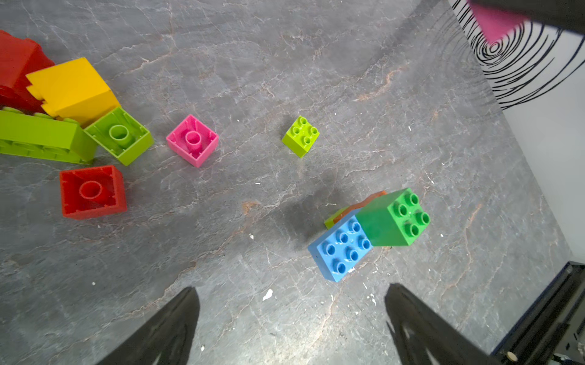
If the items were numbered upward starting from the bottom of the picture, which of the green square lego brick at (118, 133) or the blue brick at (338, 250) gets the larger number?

The green square lego brick

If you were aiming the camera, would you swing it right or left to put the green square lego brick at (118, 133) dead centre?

Left

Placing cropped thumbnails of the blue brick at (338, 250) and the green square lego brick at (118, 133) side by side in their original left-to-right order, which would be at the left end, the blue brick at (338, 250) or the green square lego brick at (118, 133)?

The green square lego brick

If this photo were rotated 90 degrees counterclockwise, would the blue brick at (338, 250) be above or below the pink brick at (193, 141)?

Above

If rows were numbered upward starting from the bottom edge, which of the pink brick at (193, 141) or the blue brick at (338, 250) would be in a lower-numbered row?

The blue brick

